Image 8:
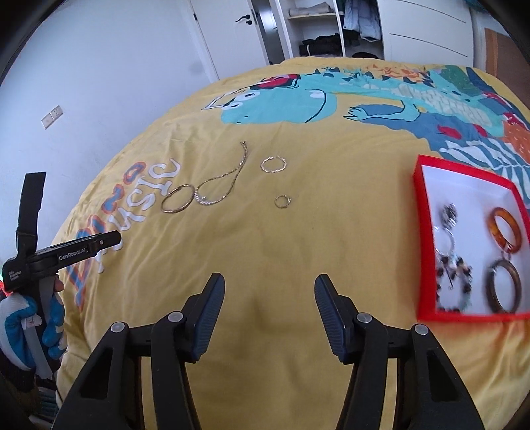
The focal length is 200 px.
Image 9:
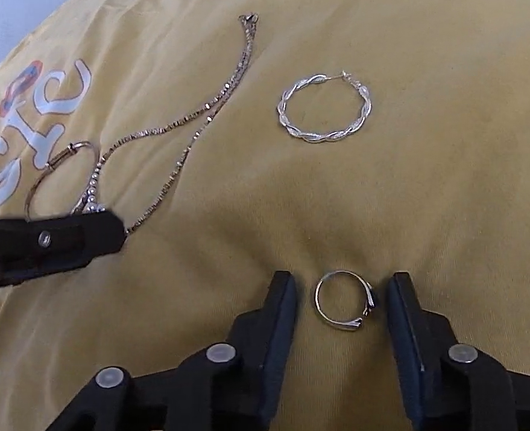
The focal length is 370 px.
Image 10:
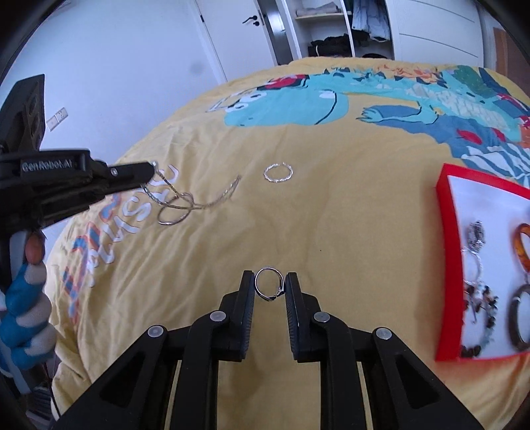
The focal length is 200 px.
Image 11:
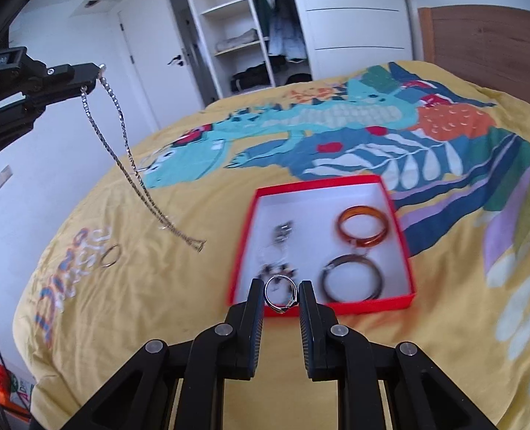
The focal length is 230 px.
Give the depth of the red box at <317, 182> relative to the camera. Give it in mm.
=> 354 millimeters
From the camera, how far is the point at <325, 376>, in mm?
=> 59 millimeters
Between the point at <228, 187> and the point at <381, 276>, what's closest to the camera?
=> The point at <381, 276>
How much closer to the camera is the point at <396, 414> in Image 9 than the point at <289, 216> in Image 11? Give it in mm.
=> 273 millimeters
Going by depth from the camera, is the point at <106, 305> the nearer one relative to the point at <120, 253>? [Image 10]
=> Yes
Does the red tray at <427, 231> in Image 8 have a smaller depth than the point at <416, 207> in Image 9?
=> No
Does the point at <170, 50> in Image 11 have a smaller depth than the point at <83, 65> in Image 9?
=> No
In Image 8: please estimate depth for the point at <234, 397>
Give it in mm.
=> 136 millimeters
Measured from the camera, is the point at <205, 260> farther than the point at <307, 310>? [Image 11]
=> Yes
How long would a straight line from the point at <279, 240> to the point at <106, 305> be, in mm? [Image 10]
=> 263 millimeters
